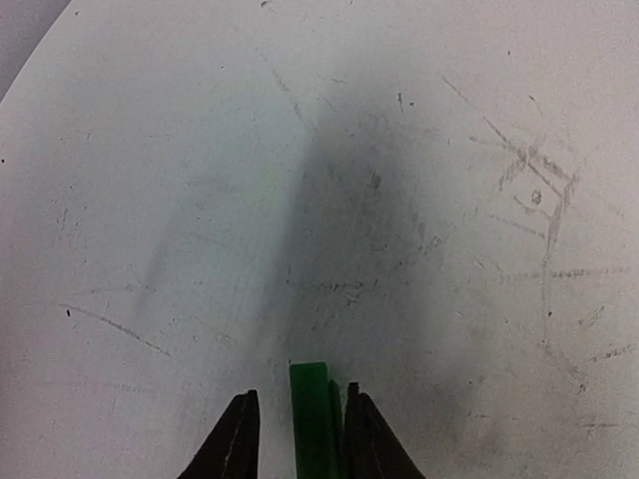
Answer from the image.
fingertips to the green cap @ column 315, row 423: 5 mm.
